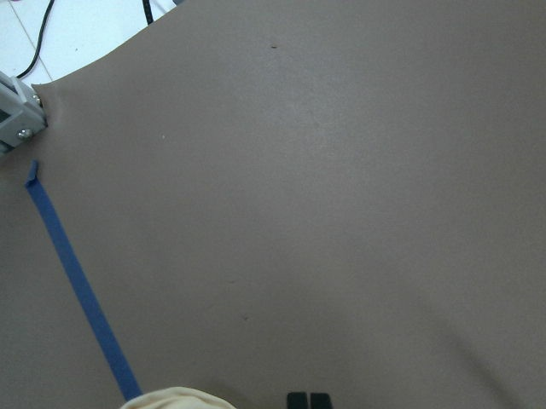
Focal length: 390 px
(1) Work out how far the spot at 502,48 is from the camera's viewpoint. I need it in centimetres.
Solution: 24
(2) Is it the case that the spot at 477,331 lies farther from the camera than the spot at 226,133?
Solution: No.
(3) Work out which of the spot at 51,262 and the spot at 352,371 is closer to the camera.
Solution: spot at 352,371
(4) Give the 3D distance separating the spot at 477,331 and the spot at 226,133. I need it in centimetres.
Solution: 18
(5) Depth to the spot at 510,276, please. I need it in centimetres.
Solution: 20
